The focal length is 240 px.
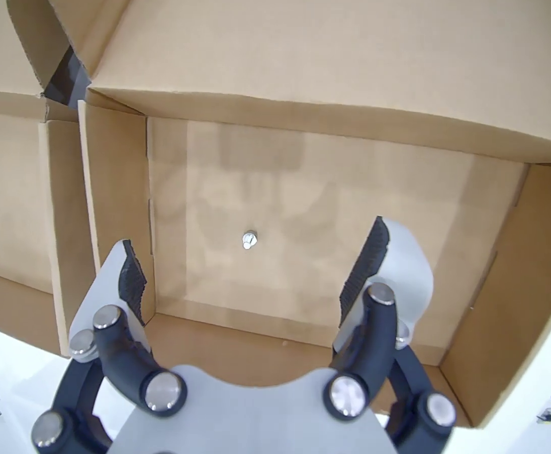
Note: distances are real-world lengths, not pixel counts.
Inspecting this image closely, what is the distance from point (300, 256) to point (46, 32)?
0.770ft

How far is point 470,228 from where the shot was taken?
0.201 metres

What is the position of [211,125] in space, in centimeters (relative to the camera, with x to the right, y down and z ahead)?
(-5.5, -8.3, 19.5)

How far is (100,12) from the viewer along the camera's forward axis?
123 mm

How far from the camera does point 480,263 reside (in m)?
0.209

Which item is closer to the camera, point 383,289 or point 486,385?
point 383,289

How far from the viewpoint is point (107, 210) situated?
167 mm

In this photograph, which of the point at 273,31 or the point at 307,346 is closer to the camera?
the point at 273,31

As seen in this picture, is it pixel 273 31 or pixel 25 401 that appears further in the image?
pixel 25 401

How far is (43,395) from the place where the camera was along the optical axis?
32.8 cm

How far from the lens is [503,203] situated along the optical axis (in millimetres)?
192

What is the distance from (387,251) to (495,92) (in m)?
0.115

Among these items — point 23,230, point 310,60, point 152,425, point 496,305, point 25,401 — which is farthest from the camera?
point 25,401

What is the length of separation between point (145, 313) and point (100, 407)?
0.215 m

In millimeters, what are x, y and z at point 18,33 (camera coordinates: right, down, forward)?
(-141, -108, 110)

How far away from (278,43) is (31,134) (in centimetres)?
24.9

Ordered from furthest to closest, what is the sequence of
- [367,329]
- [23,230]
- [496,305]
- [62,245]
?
[23,230], [496,305], [62,245], [367,329]

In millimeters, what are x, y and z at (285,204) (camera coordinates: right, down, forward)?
(5, -19, 211)

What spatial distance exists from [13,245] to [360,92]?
1.244 feet

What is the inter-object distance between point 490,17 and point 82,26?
0.236 metres

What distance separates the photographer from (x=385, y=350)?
6.9 centimetres

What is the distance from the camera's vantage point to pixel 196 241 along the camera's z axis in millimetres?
228

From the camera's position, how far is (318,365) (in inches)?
8.85
